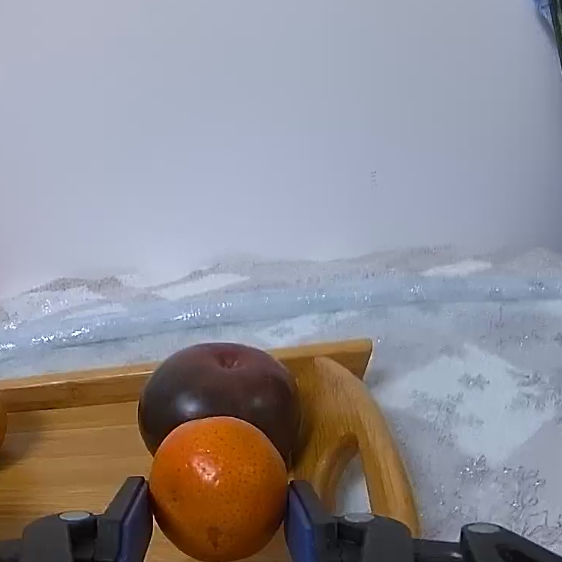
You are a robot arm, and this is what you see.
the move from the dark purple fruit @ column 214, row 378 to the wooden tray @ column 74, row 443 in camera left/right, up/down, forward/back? left by 69 mm, down by 35 mm and forward by 56 mm
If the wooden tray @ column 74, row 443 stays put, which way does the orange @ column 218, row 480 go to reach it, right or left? left
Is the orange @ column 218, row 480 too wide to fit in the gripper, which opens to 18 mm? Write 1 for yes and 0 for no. 1
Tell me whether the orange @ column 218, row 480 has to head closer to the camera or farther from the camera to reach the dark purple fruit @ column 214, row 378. farther
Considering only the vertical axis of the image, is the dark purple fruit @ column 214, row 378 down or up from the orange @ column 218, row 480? up
